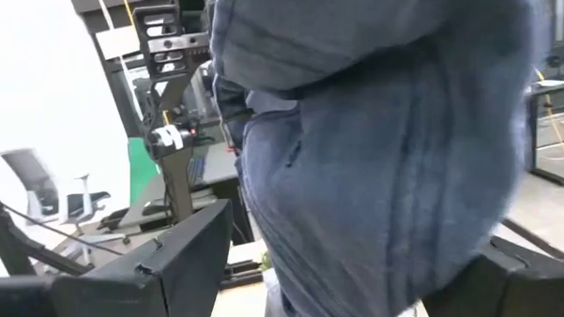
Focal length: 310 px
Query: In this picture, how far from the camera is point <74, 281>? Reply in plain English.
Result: Measured from the camera, point <74, 281> is 4cm away.
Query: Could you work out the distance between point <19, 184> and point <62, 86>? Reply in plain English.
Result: The distance from point <19, 184> to point <62, 86> is 107cm.
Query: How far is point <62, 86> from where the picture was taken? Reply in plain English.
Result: The range from the camera to point <62, 86> is 317cm.
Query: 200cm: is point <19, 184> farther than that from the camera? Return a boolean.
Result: true
